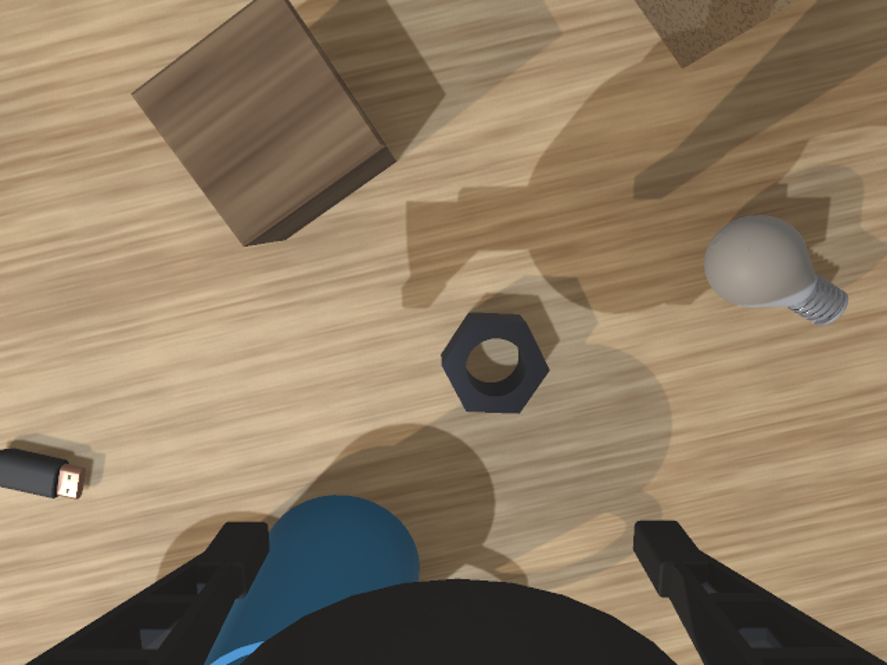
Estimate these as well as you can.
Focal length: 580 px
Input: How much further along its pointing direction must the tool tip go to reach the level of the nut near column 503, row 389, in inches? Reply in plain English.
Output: For the fingertips to be even with the nut near column 503, row 389, the arm must advance 3.9 in.
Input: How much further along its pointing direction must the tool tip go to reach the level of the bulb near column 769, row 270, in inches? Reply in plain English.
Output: For the fingertips to be even with the bulb near column 769, row 270, the arm must advance 3.1 in.
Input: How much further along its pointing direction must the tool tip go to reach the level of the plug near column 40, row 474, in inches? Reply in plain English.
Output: For the fingertips to be even with the plug near column 40, row 474, the arm must advance 3.9 in.
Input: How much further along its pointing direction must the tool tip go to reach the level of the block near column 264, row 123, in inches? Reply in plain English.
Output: For the fingertips to be even with the block near column 264, row 123, the arm must advance 2.2 in.
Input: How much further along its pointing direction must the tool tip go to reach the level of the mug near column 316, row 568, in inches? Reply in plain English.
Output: For the fingertips to be even with the mug near column 316, row 568, the arm must advance 2.2 in.
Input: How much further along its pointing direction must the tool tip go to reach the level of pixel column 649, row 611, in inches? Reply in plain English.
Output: For the fingertips to be even with pixel column 649, row 611, the arm must advance 4.5 in.
